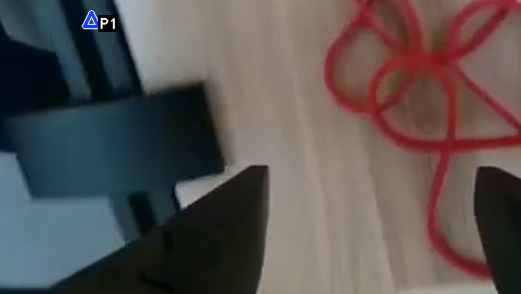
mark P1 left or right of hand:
left
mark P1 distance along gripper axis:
29 mm
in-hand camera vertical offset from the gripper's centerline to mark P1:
up 30 mm
